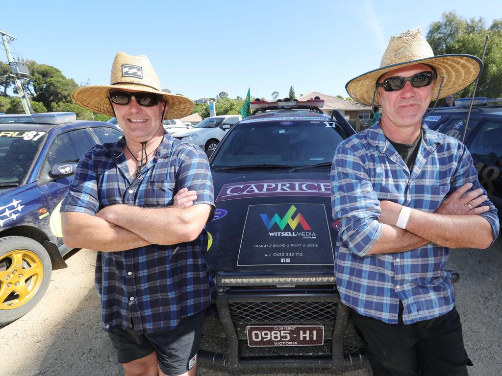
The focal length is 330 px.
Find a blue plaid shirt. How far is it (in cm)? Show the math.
Pixel: (151, 264)
Endpoints: (123, 138), (159, 330)
Size in pixels = sqrt((159 - 123)^2 + (330 - 138)^2) = 195 px
Actual size: about 67.7 cm
Distance = focal length * actual size / size in pixels = 330 * 67.7 / 195 = 114.6 cm
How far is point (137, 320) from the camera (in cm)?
111.8
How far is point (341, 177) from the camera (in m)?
1.132
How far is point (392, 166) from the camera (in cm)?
112.2
